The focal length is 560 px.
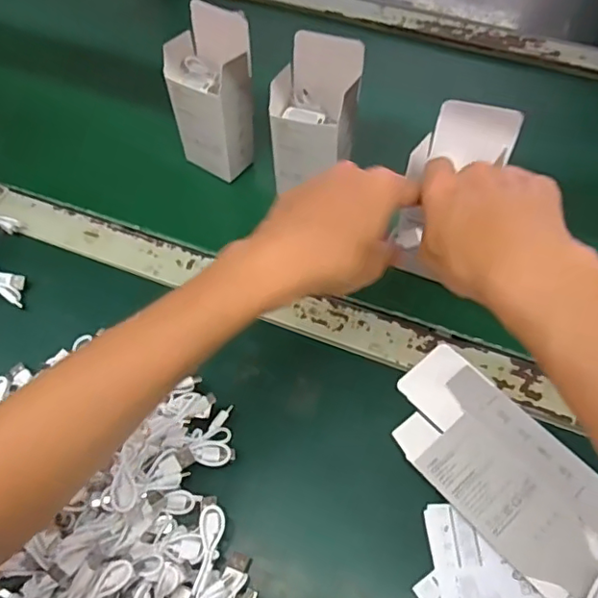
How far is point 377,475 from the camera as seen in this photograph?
1.381ft

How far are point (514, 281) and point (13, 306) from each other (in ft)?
1.35

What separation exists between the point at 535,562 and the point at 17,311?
0.46 m

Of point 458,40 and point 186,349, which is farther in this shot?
point 458,40

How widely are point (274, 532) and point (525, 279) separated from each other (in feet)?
0.82

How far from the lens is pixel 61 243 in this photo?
1.742 ft

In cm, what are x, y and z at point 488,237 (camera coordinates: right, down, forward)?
(11.0, -3.5, 32.6)

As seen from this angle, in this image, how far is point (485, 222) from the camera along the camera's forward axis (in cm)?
33.1

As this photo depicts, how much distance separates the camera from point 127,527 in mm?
374

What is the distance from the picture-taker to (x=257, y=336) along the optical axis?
1.562ft

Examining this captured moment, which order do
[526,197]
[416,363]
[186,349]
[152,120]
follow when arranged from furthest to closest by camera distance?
[152,120] → [416,363] → [526,197] → [186,349]

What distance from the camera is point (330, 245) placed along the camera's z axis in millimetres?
328

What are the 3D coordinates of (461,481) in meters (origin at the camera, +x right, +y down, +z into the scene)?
(0.120, 0.134, 0.407)

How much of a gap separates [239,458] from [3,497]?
194 mm

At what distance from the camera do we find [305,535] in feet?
1.32

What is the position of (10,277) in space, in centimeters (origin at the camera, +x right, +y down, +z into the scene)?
(-25.9, -1.9, 49.9)

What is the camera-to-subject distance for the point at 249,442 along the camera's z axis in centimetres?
43.1

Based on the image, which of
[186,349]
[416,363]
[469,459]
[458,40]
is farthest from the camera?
[458,40]

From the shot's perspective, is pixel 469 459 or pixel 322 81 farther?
pixel 322 81

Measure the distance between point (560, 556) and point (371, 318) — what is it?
0.741 feet

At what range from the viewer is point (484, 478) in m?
0.41

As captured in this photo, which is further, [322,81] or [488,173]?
[322,81]

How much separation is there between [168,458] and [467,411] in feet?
0.76
